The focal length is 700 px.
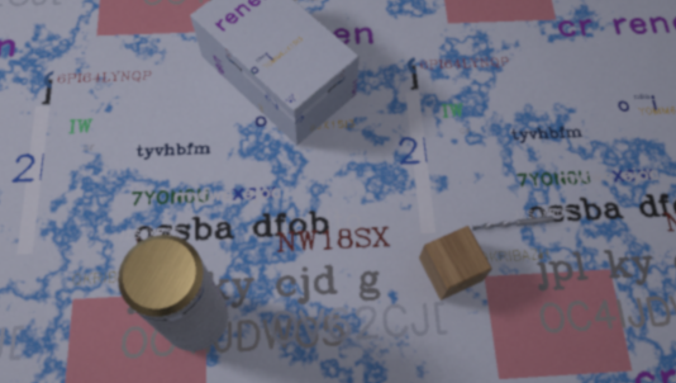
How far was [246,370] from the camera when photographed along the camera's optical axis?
54.8 centimetres

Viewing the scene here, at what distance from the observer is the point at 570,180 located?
61.4cm

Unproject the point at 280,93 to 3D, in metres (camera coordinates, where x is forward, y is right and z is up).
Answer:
(0.568, -0.047, 0.080)

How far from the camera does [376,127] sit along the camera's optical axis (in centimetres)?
63.1

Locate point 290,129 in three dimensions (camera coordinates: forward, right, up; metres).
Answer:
(0.604, -0.041, 0.053)

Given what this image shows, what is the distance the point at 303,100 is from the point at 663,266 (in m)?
0.333

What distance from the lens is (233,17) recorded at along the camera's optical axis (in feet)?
1.952

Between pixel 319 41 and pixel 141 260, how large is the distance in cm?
24.9

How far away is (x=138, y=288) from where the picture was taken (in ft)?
1.426

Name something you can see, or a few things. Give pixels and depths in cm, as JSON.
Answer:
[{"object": "box", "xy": [276, 55], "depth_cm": 58.1}, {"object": "cube", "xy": [455, 263], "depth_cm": 54.3}, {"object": "can", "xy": [174, 292], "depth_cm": 43.4}]

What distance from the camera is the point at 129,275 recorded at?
0.438m

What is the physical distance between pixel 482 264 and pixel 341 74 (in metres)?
0.194

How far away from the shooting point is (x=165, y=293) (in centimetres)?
43.4

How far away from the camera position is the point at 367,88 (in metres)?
0.646

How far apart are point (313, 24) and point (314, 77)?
53 millimetres
